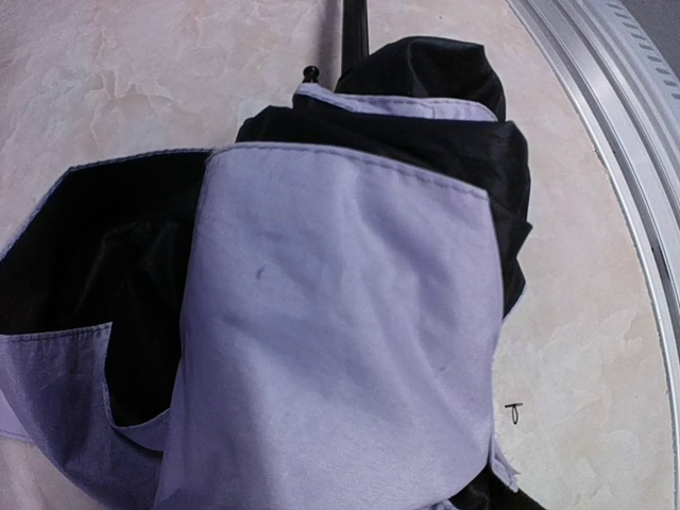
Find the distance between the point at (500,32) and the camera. 6.3 inches
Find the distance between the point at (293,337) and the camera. 2.2 inches
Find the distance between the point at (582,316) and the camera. 4.6 inches
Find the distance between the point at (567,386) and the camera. 4.3 inches
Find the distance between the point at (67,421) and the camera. 3.5 inches
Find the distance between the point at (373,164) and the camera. 2.4 inches
